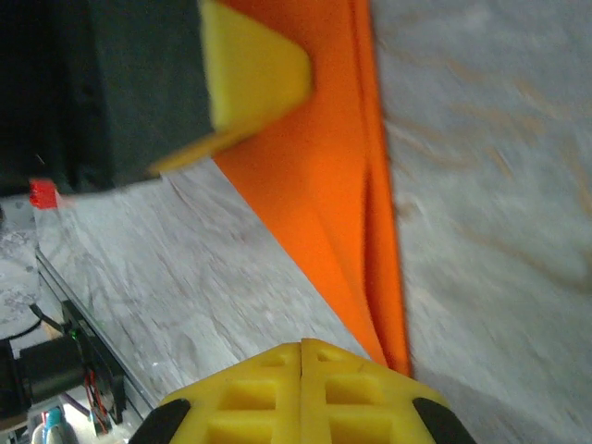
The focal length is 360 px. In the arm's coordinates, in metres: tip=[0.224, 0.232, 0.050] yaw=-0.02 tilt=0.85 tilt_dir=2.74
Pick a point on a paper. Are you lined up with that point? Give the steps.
Paper: pixel (324, 157)
Where the gripper would land if it went straight down: (380, 317)
Error right in the picture ≈ -0.022 m
Error up in the picture ≈ 0.052 m
Picture right, in the arm's axes = (cos(yaw), sin(yaw)) = (cos(-0.02), sin(-0.02)) = (1.000, -0.020)
Picture up, in the arm's axes = (-sin(yaw), cos(yaw)) = (0.020, 1.000)
Move = error right · picture right + error up · picture up = -0.022 · (1.000, -0.020) + 0.052 · (0.020, 1.000) = (-0.021, 0.052) m
New position = tip + move = (0.224, 0.232) + (-0.021, 0.052) = (0.203, 0.284) m
Length of the move = √((-0.021)² + 0.052²) = 0.056 m
Lined up (within 0.02 m)? 0.056 ≥ 0.02, so no
